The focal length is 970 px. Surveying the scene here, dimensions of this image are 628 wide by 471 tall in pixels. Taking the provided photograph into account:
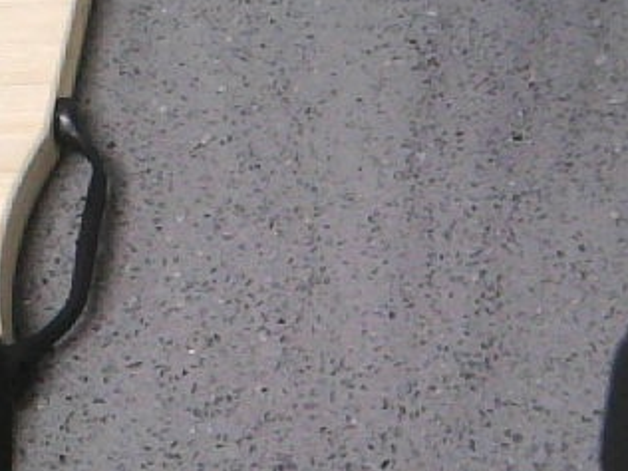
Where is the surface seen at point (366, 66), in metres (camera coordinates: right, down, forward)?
(0.020, -0.064, 0.367)

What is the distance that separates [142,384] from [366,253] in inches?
3.23

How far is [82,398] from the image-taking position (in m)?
0.30

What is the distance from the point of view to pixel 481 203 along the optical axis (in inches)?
12.97

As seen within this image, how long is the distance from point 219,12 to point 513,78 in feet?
0.40

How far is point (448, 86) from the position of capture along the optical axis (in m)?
0.36

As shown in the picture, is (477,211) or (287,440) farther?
(477,211)

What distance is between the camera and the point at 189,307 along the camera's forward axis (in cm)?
31.6

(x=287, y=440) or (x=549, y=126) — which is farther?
(x=549, y=126)

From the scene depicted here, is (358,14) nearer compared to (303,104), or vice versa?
(303,104)

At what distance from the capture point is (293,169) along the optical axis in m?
0.34

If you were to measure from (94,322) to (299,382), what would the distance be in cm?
6.9

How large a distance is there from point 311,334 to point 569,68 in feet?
0.47

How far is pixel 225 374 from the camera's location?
0.990 ft

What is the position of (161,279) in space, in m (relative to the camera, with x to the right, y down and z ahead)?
(-0.050, 0.014, 0.322)

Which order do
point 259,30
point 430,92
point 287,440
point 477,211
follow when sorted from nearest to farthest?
point 287,440 < point 477,211 < point 430,92 < point 259,30

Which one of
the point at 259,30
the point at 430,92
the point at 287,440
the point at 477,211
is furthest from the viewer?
the point at 259,30

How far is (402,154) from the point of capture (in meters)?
0.34

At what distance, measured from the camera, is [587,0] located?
378mm

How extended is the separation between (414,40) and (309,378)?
14.6 centimetres

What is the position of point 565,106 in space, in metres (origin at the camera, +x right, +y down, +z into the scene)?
(0.091, -0.047, 0.350)

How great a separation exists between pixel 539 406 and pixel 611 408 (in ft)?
0.58

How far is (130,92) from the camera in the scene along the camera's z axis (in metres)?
0.37
